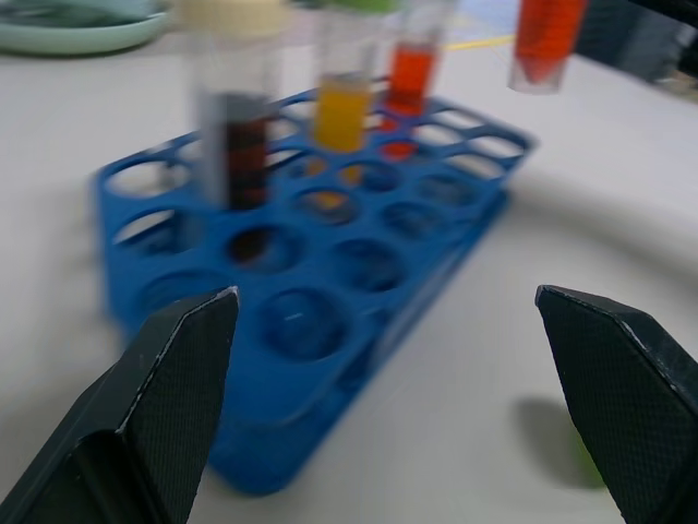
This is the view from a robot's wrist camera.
[request] Distance from camera: which is greater, pixel column 587, row 300 or pixel column 313, row 455?
[reply] pixel column 313, row 455
[request] What depth would a depth sensor at the camera report for pixel column 335, row 471, in centimeters?
[reply] 14.0 centimeters
[request] How far does pixel column 452, row 221 lie from the point of view of this shot, in centimeters?
[reply] 18.9 centimeters
[request] How far from the camera would you say pixel column 348, row 337 is, in centimeters?
[reply] 13.3 centimeters
